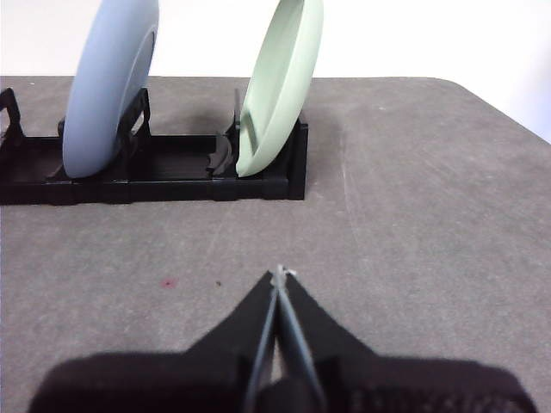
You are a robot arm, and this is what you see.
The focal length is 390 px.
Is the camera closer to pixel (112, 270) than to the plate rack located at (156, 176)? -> yes
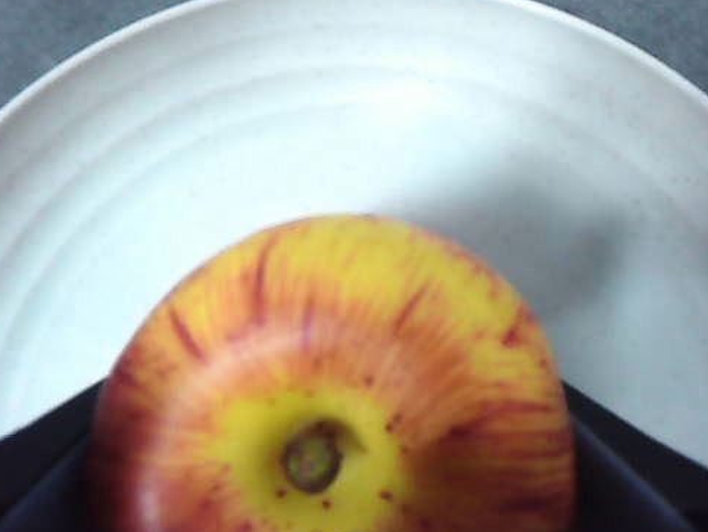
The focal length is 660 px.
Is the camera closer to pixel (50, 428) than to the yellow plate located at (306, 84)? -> yes
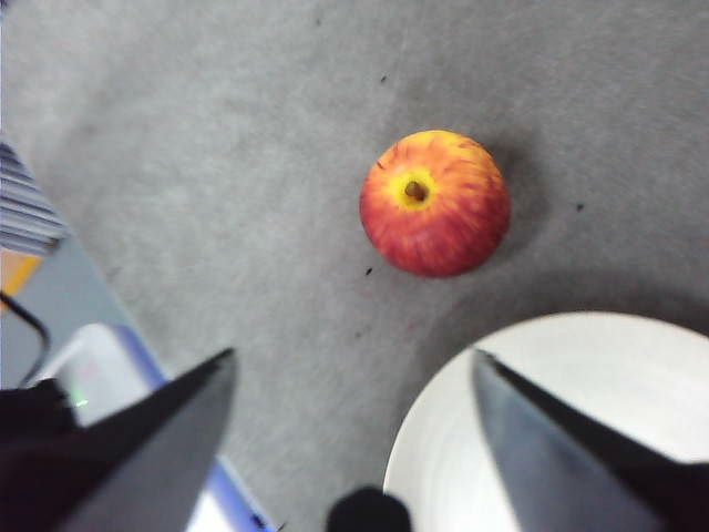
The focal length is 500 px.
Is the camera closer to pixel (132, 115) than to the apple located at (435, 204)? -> no
